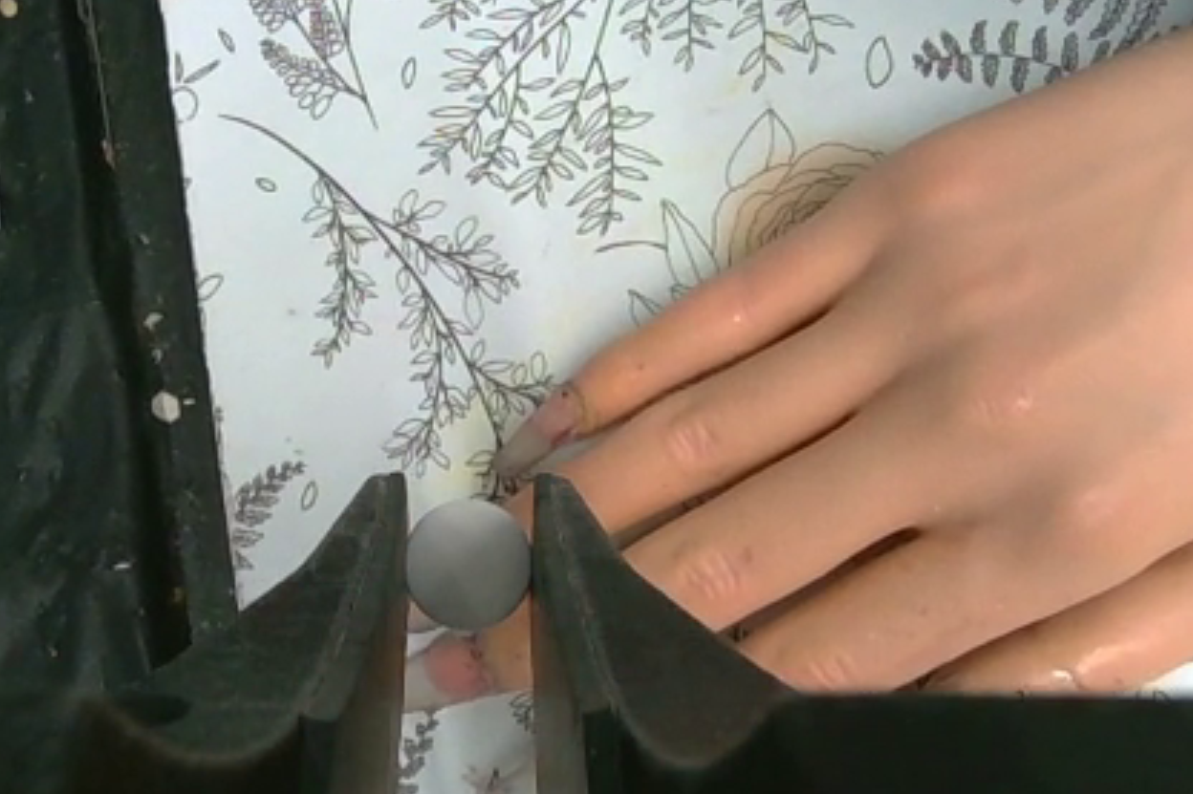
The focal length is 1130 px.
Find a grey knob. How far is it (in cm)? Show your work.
Pixel: (466, 548)
Opposite edges: (468, 500), (468, 632)
Span in pixels = 632 - 500 = 132 px
Actual span ≈ 1.6 cm
Depth = focal length × actual span / span in pixels = 1130 × 1.6 / 132 = 13.7 cm
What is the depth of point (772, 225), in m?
0.20
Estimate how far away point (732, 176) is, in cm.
19.8
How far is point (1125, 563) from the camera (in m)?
0.16
